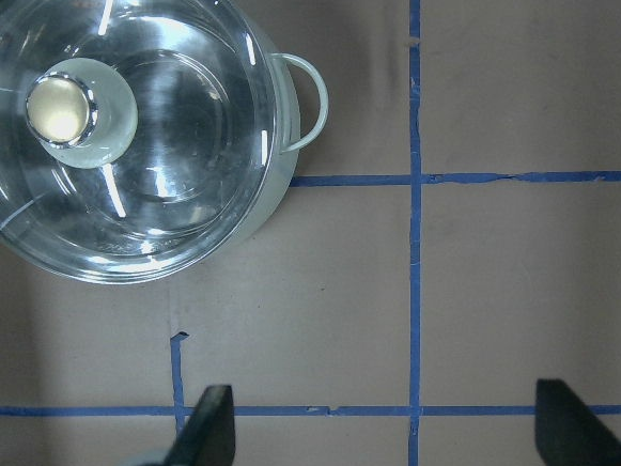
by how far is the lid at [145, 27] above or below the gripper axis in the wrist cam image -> Up by 178 millimetres
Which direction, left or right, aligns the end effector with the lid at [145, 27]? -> Left
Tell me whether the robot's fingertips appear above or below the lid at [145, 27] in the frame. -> Below
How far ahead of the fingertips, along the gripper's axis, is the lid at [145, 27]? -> About 227 millimetres
